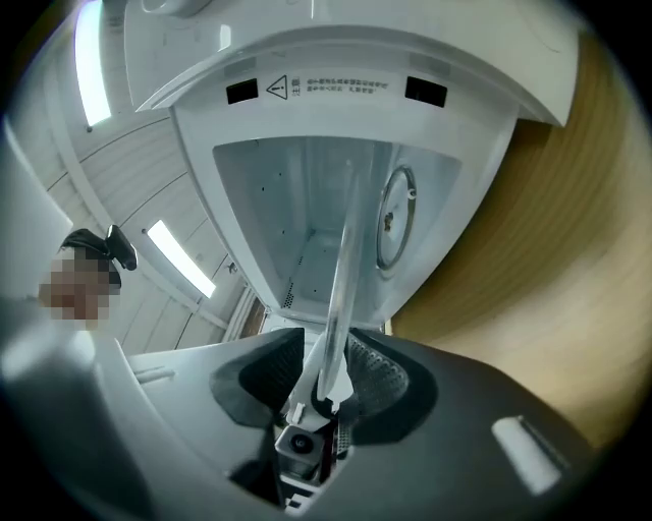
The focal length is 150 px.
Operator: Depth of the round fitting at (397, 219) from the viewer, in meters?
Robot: 0.211 meters
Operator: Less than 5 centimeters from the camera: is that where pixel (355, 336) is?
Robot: No
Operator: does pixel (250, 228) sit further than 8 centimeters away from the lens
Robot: Yes
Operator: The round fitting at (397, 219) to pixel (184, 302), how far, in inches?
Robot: 91.1 inches
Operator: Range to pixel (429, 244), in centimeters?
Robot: 12.1 centimeters
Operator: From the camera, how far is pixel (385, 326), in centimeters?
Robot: 26.0 centimeters
